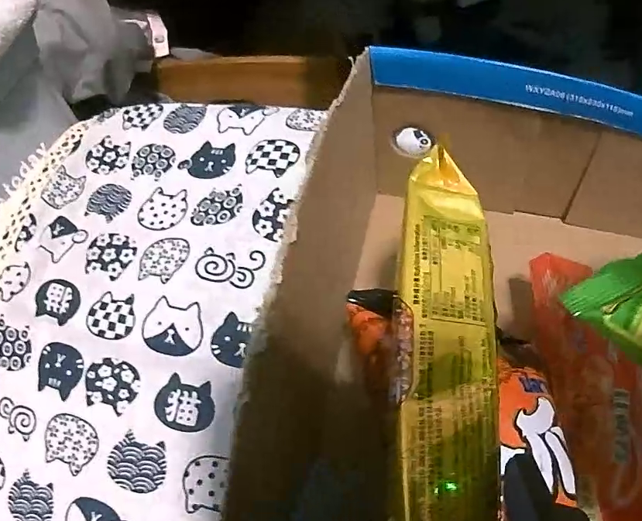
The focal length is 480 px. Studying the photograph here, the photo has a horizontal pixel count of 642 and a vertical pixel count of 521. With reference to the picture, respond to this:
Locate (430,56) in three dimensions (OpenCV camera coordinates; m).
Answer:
(0.050, -0.104, 0.220)

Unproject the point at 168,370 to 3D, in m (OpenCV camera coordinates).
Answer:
(-0.093, 0.062, 0.269)

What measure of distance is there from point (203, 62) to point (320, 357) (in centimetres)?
67.9

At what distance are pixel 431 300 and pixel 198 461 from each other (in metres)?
0.172

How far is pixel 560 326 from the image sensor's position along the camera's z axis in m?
0.205

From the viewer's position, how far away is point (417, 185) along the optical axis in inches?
6.41

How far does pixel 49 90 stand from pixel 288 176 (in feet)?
0.843

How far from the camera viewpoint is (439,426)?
0.120 meters

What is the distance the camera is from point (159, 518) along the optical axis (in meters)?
0.221

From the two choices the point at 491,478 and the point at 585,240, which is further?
the point at 585,240

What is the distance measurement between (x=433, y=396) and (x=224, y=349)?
0.569 ft

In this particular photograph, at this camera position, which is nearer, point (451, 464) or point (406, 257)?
point (451, 464)

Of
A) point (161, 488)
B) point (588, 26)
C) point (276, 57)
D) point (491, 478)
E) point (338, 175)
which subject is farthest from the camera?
point (276, 57)

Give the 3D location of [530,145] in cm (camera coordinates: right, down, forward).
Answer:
(11.3, -6.8, 24.2)

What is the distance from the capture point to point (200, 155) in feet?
1.155

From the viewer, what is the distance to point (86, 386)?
26.7 centimetres

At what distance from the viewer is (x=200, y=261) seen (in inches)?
11.95

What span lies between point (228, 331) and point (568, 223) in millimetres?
226

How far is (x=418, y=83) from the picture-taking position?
0.768 feet

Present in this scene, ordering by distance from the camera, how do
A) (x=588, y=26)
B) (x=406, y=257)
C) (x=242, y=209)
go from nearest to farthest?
1. (x=406, y=257)
2. (x=242, y=209)
3. (x=588, y=26)

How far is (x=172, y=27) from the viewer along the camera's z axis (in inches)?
29.39

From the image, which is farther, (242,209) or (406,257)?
(242,209)

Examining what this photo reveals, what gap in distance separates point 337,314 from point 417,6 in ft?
1.352
